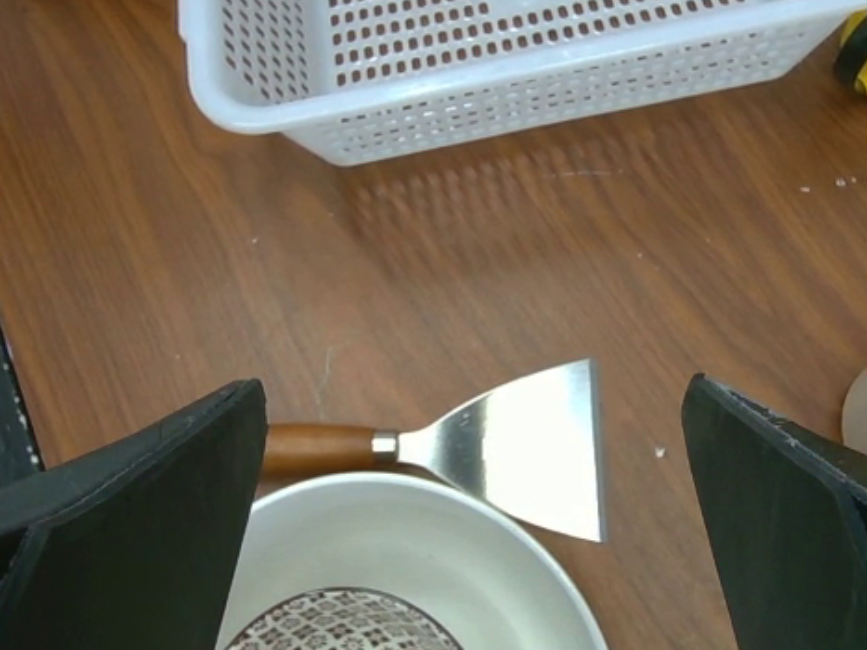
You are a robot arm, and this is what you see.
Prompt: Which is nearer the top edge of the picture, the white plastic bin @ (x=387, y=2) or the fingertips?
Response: The white plastic bin @ (x=387, y=2)

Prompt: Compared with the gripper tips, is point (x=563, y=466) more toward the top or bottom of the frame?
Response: Bottom

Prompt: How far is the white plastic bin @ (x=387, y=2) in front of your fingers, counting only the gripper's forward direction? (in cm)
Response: 36.5 centimetres

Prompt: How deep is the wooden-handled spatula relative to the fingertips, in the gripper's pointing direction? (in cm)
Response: 9.5 centimetres

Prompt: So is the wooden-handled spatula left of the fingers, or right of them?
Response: Right

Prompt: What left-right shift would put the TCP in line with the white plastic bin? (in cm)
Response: Left: 5.8 centimetres

